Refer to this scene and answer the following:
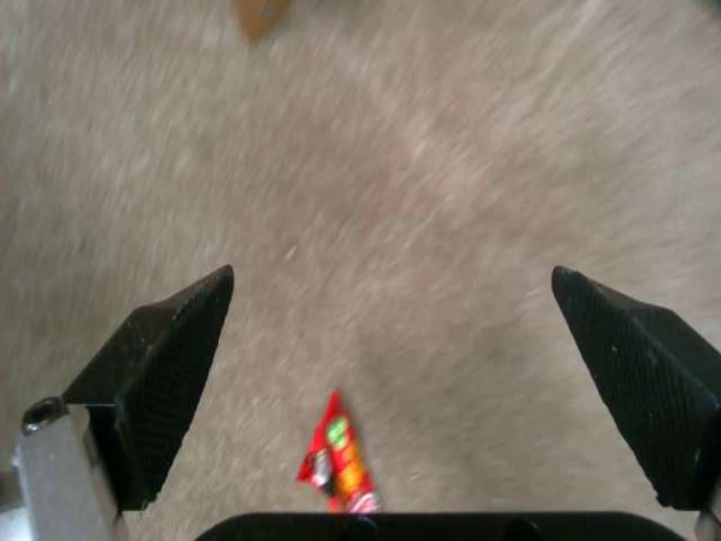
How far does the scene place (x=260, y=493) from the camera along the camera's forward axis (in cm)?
29.4

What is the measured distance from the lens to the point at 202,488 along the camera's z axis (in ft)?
0.952

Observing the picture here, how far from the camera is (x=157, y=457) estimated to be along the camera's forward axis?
7.7cm

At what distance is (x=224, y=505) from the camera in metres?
0.290

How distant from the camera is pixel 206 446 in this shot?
298mm

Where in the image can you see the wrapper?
[339, 455]

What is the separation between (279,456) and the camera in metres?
0.297

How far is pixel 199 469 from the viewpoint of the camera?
294 millimetres

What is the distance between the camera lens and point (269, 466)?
29.6 centimetres
